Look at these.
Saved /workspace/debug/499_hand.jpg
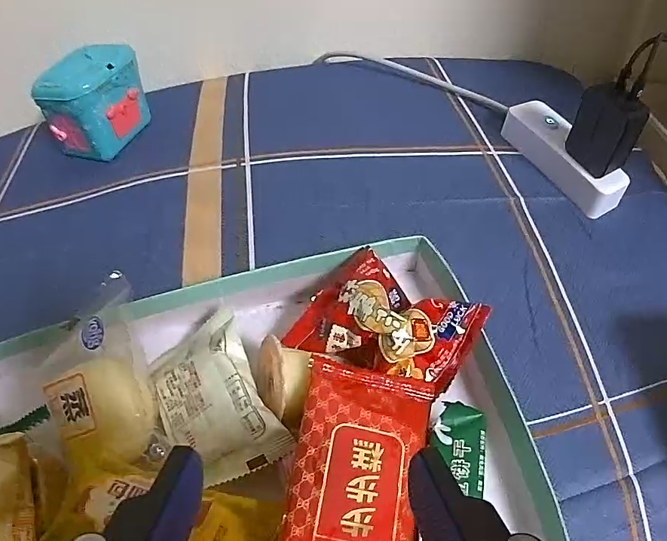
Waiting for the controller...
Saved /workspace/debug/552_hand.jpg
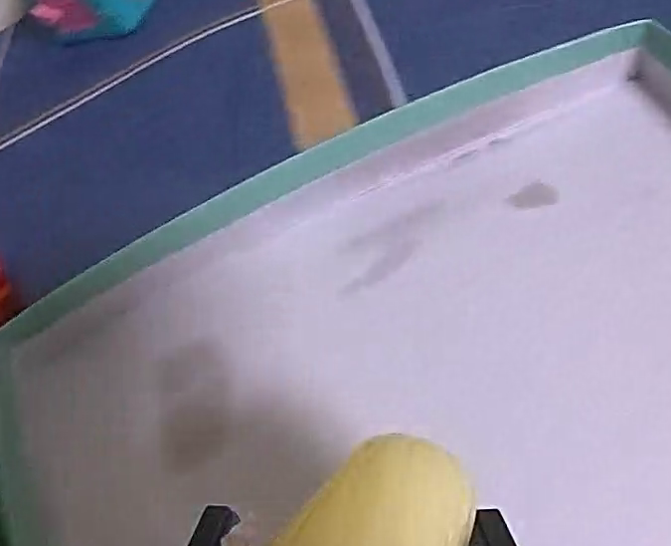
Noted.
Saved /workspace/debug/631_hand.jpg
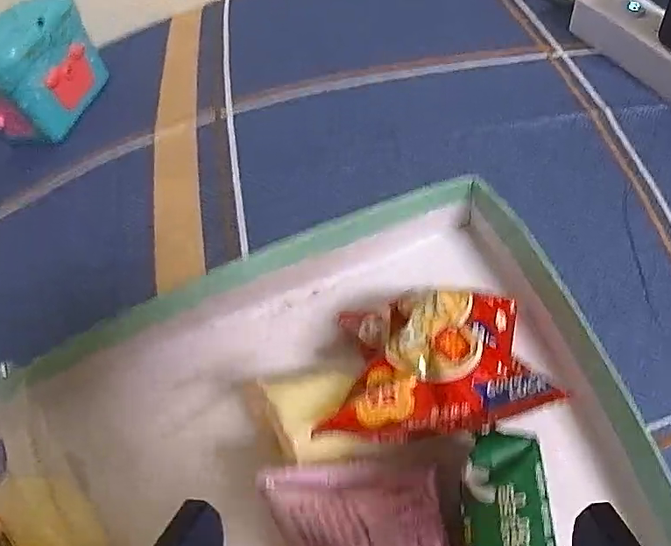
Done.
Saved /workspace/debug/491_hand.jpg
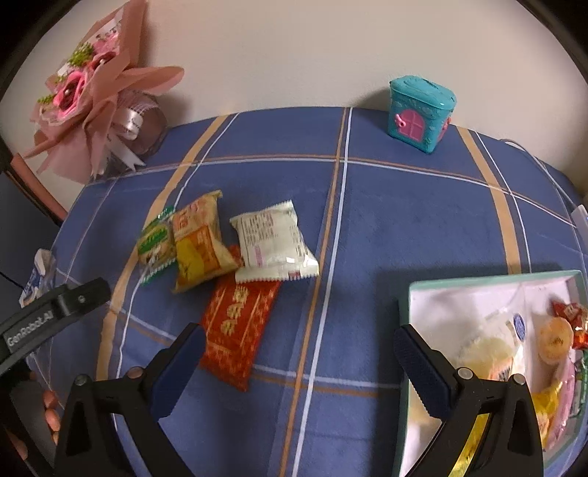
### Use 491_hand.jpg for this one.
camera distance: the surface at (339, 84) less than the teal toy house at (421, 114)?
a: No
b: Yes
a

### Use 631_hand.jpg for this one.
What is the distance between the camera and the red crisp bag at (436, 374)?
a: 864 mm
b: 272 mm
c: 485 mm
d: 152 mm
d

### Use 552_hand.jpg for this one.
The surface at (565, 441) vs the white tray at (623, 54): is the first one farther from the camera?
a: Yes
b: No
b

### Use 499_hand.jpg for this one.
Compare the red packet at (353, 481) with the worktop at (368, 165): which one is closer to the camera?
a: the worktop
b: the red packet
b

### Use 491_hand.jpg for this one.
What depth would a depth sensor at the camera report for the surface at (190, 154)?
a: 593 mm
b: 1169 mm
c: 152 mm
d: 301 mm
d

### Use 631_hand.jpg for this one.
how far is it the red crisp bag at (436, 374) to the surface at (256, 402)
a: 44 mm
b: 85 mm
b

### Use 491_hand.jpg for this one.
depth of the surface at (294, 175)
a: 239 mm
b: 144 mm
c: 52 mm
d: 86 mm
a

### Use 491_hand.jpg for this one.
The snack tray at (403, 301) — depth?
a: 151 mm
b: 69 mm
a

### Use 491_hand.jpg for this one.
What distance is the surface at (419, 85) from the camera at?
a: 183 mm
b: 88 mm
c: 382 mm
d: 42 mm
a

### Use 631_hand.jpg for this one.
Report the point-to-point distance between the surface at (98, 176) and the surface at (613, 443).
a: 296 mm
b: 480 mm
a

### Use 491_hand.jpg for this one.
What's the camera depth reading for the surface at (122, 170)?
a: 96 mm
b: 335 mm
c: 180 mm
b

